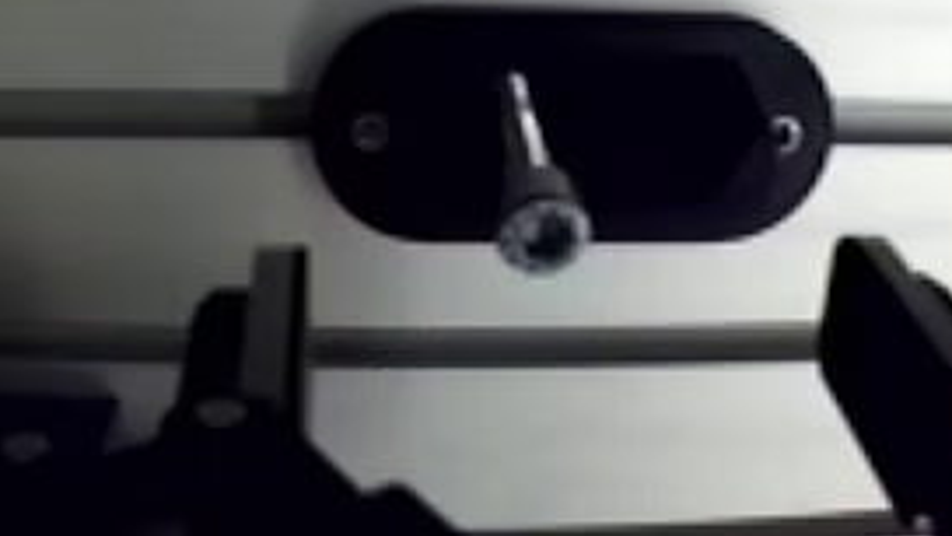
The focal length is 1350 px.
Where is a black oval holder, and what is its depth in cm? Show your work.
Location: (677, 92)
Opposite edges: (309, 124), (831, 124)
Apparent span = 831 - 309 = 522 px
Actual span ≈ 10.4 cm
Depth = focal length · actual span / apparent span = 1350 · 10.4 / 522 = 26.9 cm
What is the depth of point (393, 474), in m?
0.290
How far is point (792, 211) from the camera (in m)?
0.260
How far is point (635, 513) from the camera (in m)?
0.293
